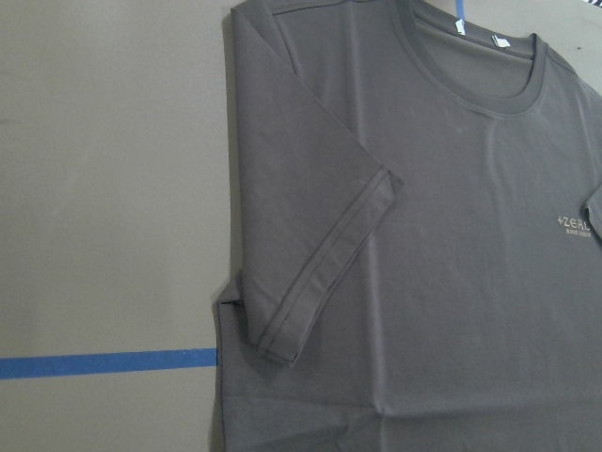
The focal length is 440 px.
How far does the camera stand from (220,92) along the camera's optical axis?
30.0cm

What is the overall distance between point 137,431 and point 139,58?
22.3 centimetres

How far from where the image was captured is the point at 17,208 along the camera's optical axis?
232 mm

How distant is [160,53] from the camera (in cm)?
29.0

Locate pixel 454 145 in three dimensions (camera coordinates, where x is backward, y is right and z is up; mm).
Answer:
(-381, 134, 72)

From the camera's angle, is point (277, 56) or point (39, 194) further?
point (277, 56)

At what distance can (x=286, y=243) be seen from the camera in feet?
0.95

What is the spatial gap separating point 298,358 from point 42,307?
0.15m

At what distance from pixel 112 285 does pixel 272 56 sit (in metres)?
0.20

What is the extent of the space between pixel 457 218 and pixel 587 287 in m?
0.16

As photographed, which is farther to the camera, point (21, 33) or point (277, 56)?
point (277, 56)

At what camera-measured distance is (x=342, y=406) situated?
27.7 centimetres

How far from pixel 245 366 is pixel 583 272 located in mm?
337

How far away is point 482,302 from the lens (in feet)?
1.14

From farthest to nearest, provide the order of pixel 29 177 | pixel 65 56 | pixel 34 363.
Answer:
pixel 65 56 → pixel 29 177 → pixel 34 363

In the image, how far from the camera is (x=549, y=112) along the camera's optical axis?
45.3 centimetres

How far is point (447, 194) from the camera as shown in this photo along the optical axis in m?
0.36

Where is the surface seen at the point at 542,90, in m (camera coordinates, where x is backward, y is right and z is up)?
(-0.456, 0.252, 0.144)

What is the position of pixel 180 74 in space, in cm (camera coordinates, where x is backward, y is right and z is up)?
(-29.1, -8.1, 10.2)

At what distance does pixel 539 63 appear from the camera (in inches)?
18.19

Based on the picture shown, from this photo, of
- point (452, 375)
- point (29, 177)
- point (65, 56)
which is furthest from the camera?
point (452, 375)

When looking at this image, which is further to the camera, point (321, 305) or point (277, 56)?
point (277, 56)

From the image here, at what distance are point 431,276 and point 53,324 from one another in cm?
25.2
